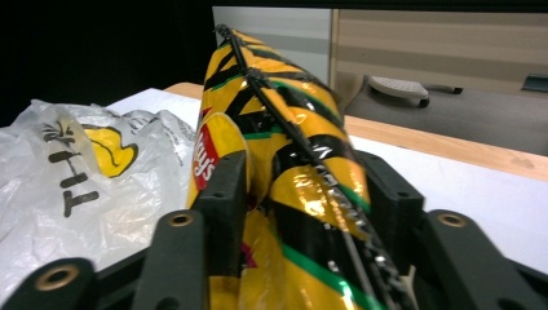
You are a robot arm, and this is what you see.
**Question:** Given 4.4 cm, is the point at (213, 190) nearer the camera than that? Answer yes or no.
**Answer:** No

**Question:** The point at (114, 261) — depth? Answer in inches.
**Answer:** 6.9 in

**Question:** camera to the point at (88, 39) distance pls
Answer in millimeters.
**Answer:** 1203 mm

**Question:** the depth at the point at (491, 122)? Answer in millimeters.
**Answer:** 1526 mm

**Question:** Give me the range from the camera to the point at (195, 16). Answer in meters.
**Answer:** 1.423 m

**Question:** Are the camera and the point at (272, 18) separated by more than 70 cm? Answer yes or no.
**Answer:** Yes

